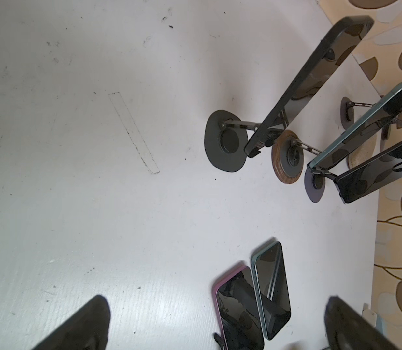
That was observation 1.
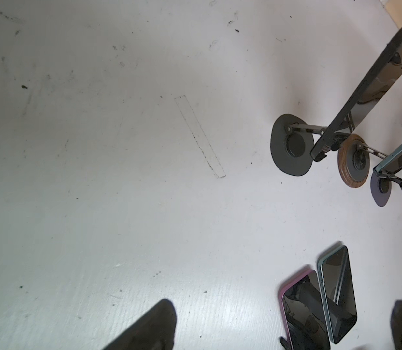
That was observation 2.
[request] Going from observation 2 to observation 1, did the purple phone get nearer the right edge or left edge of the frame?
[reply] left edge
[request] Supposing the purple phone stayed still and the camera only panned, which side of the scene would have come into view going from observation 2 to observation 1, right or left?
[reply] right
